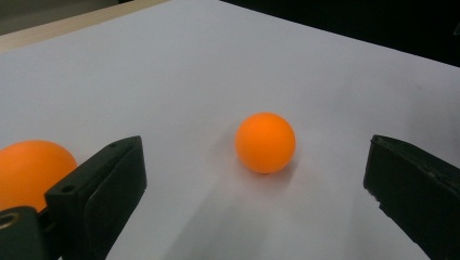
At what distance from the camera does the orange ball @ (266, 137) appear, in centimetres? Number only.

14.1

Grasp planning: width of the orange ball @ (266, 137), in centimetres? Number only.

3.6

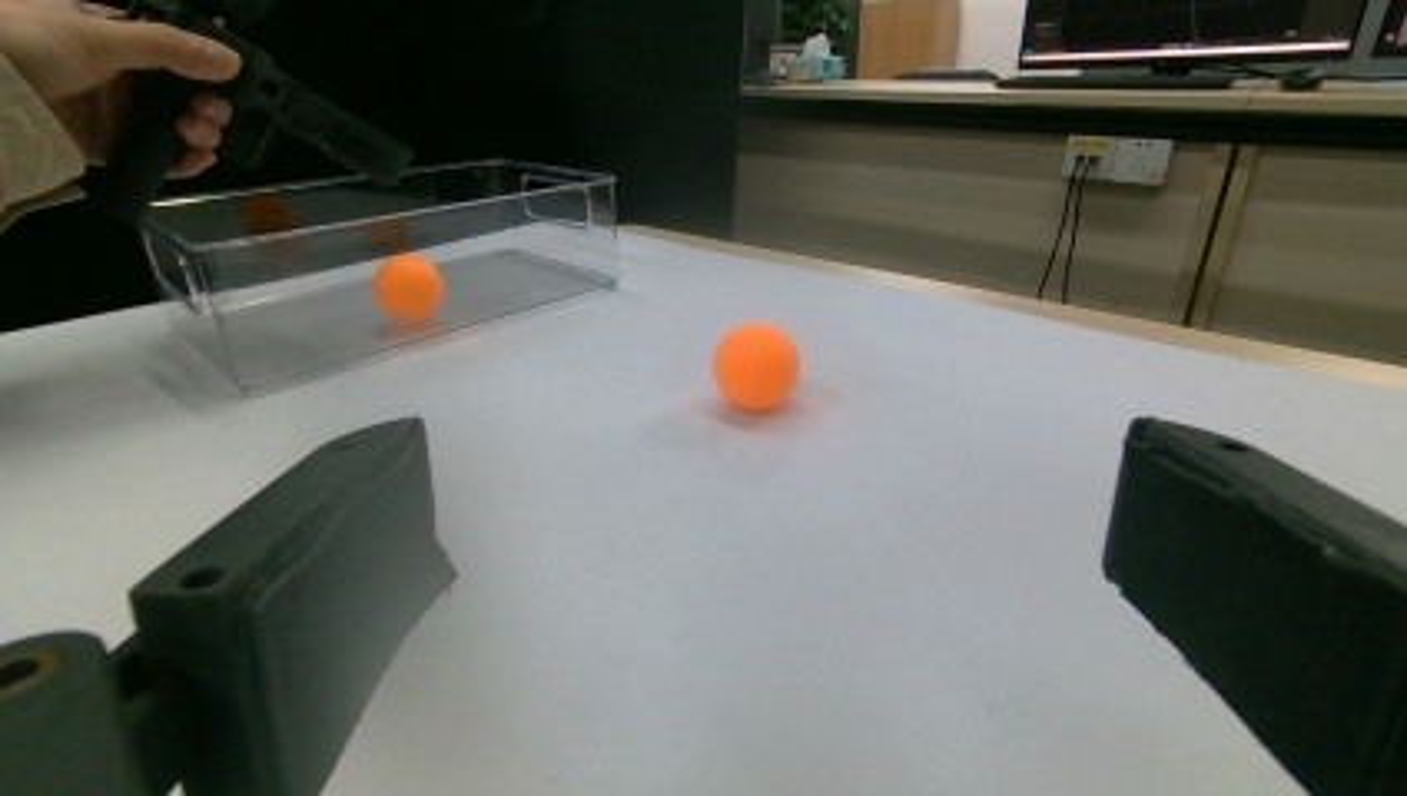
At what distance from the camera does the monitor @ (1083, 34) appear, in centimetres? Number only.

157.6

